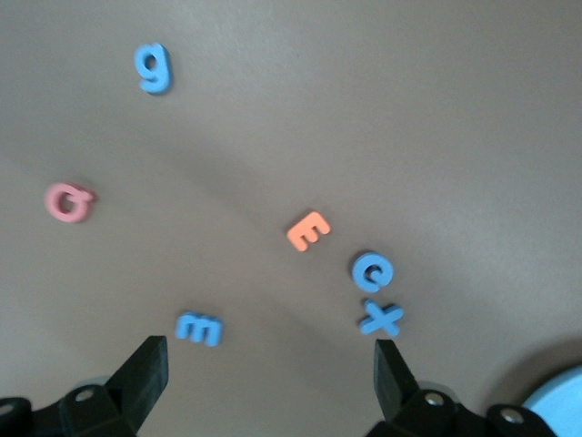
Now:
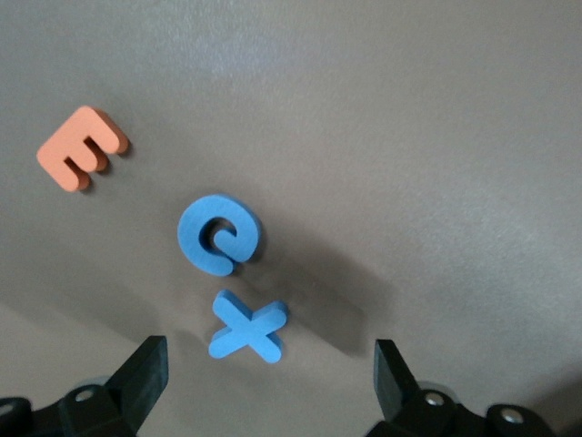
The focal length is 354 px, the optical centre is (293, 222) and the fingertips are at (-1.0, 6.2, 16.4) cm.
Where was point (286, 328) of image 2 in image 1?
[402, 318]
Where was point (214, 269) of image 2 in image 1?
[369, 290]
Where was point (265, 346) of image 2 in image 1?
[390, 328]
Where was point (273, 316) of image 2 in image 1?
[396, 312]
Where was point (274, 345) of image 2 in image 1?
[395, 327]
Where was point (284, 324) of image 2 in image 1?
[401, 316]
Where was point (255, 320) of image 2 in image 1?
[387, 314]
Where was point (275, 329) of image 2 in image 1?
[397, 319]
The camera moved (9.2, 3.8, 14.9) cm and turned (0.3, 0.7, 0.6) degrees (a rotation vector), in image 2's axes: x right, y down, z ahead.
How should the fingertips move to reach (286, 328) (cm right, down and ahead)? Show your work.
Match in image 1: (402, 318)
Lens distortion: small
Without the rotation = (402, 318) rotated by (-0.3, -0.7, -0.6) degrees = (398, 319)
Shift in x = 398 - 286 = 112 px
Pixels from centre = 398 - 293 = 105 px
Depth = (focal length · move right - pixels from centre · move ahead) / shift = (354 · 9.2 - 105 · 14.9) / 112 = (3256.8 - 1564.5) / 112 = 1692.3 / 112 = 15.1 cm
Right of the camera = (x - centre x) · depth / focal length = (286 - 293) · 15.1 / 354 = -0.3 cm
Down from the camera = (y - centre y) · depth / focal length = (328 - 222) · 15.1 / 354 = 4.5 cm
From the fingertips = (right, down, depth) - fingertips = (-0.3, 4.5, 15.1) - (-1.0, 6.2, 16.4) = (0.7, -1.7, -1.3) cm
Would the fingertips close on that exact spot? maybe
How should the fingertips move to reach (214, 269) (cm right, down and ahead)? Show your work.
Match in image 1: (369, 290)
Lens distortion: small
Without the rotation = (369, 290) rotated by (-0.3, -0.7, -0.6) degrees = (365, 291)
Shift in x = 365 - 214 = 151 px
Pixels from centre = 365 - 293 = 72 px
Depth = (focal length · move right - pixels from centre · move ahead) / shift = (354 · 9.2 - 72 · 14.9) / 151 = (3256.8 - 1072.8) / 151 = 2184 / 151 = 14.5 cm
Right of the camera = (x - centre x) · depth / focal length = (214 - 293) · 14.5 / 354 = -3.2 cm
Down from the camera = (y - centre y) · depth / focal length = (269 - 222) · 14.5 / 354 = 1.9 cm
From the fingertips = (right, down, depth) - fingertips = (-3.2, 1.9, 14.5) - (-1.0, 6.2, 16.4) = (-2.2, -4.3, -1.9) cm
Would the fingertips close on that exact spot? no
